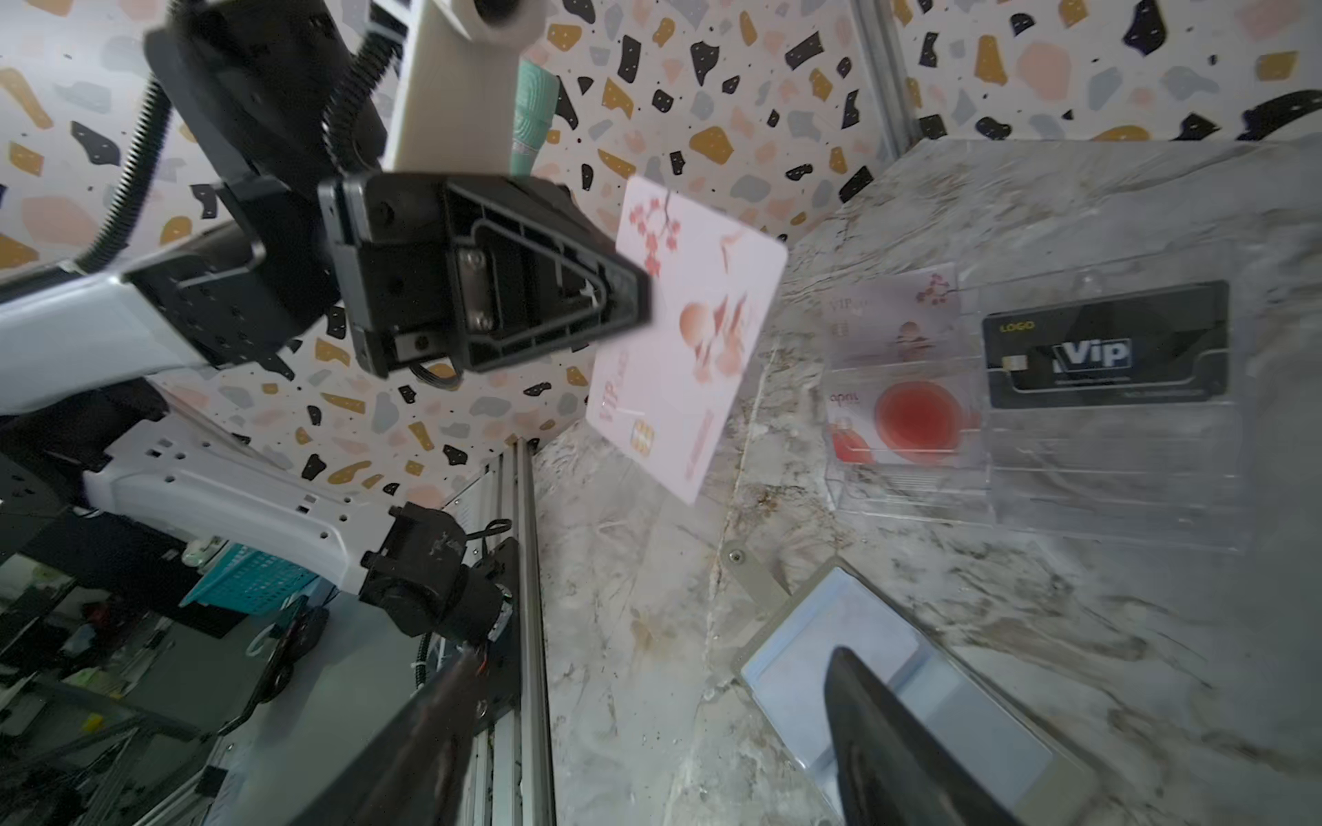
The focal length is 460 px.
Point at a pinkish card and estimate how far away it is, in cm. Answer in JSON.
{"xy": [704, 336], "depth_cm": 13.5}
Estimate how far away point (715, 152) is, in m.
0.644
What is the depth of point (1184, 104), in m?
0.399
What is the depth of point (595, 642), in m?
0.404
